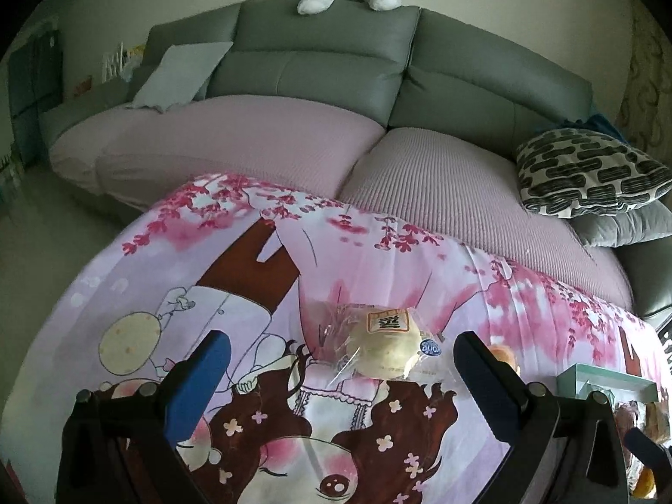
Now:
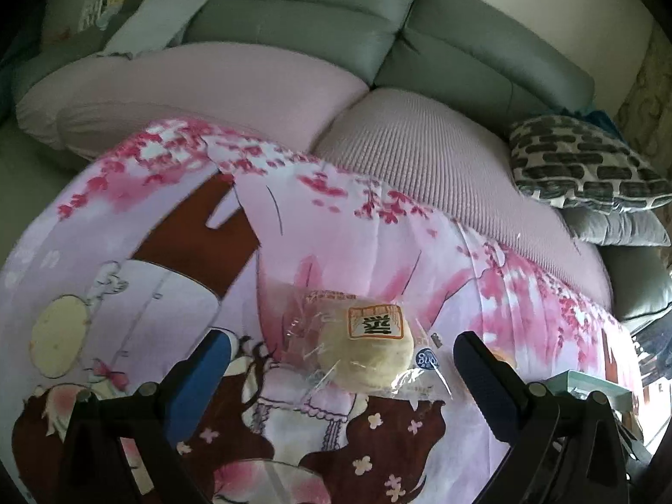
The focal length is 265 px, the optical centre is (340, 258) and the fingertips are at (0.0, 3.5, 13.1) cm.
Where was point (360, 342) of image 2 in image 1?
[376, 334]
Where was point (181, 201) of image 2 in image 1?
[233, 241]
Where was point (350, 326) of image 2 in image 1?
[369, 324]
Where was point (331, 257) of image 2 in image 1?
[356, 280]
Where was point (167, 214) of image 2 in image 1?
[223, 252]
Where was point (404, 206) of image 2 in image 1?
[417, 236]
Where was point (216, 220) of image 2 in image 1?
[264, 256]
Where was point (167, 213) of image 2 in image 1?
[223, 251]
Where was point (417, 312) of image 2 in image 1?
[428, 321]
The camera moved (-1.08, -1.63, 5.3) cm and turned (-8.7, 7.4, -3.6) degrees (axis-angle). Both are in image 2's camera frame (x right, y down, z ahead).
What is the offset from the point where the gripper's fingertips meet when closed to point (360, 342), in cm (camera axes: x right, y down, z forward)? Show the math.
Same point in image 1: (376, 334)
Lens distortion: small
Without the rotation = (376, 334) rotated by (8.7, -7.4, 3.6) degrees = (338, 292)
Parallax in y = 292 - 342 = -50 px
Pixels from centre = 292 - 258 = 34 px
Depth = (focal length * move down - pixels from centre * move ahead) / parallax = (265 * (-1.63) - 34 * 5.3) / (-50) = (-431.95 - 180.2) / (-50) = -612.15 / (-50) = 12.2 cm
Right of the camera ~ 1.0 cm
Down from the camera ~ 4.0 cm
Offset = (right, down, depth) - fingertips = (1.0, 4.0, 12.2) - (0.0, 3.5, 13.1) = (1.0, 0.5, -0.9) cm
Is that point where the fingertips would close? yes
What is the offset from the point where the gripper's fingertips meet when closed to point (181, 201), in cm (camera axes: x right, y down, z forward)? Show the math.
Same point in image 1: (233, 241)
Lens distortion: too large to triangulate
Depth ~ 18.8 cm
Right of the camera ~ -13.2 cm
Down from the camera ~ -4.7 cm
Offset = (right, down, depth) - fingertips = (-13.2, -4.7, 18.8) - (0.0, 3.5, 13.1) = (-13.2, -8.2, 5.7) cm
Is that point where the fingertips would close? no
